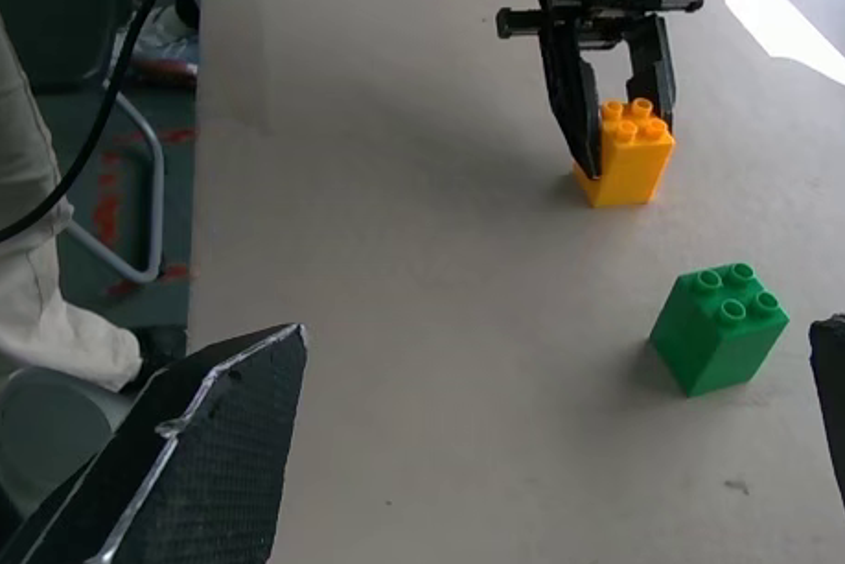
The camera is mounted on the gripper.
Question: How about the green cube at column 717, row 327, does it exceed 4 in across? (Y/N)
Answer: N

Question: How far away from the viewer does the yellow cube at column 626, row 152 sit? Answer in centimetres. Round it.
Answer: Somewhere near 31 cm.

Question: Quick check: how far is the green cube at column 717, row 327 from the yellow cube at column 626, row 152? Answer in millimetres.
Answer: Straight line: 95 mm.

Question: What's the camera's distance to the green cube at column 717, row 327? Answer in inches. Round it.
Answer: It's roughly 10 in from the lens.

